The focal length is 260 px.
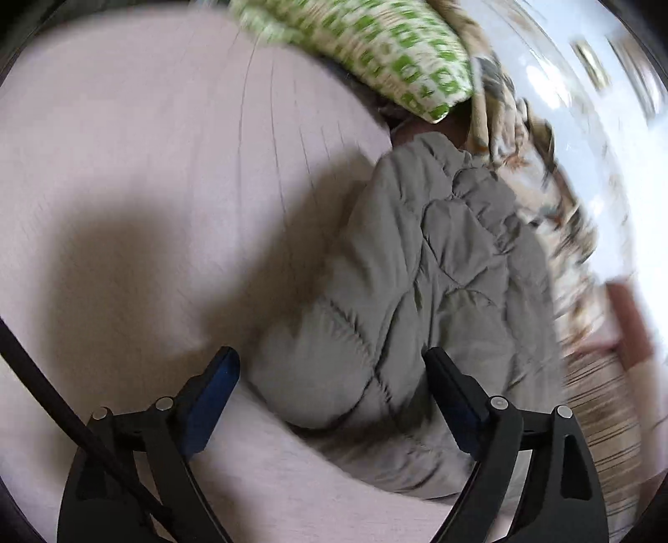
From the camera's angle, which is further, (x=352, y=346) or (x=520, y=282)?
(x=520, y=282)

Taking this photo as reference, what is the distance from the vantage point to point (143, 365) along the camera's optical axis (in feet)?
0.285

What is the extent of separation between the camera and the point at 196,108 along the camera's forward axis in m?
0.162

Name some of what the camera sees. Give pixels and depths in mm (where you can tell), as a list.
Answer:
- green-and-white patterned pillow (376, 50)
- pink quilted bedspread (146, 176): 118 mm

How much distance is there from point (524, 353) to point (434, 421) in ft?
0.345

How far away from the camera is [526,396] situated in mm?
124

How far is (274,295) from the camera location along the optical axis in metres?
0.151

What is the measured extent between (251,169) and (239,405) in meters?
0.162

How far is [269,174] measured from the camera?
186 millimetres

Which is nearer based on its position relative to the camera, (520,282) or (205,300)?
(205,300)

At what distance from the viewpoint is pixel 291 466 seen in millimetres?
111

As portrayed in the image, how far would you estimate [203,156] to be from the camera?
15.1cm

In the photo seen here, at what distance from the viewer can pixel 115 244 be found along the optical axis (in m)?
0.095

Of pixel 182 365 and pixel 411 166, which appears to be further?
pixel 411 166

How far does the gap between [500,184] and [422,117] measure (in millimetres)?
223

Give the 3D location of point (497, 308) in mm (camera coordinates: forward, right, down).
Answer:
(137, 104, 18)

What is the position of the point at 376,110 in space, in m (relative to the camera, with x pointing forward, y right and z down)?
(0.422, 0.086, -0.330)

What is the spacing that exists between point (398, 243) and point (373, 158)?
0.268 m
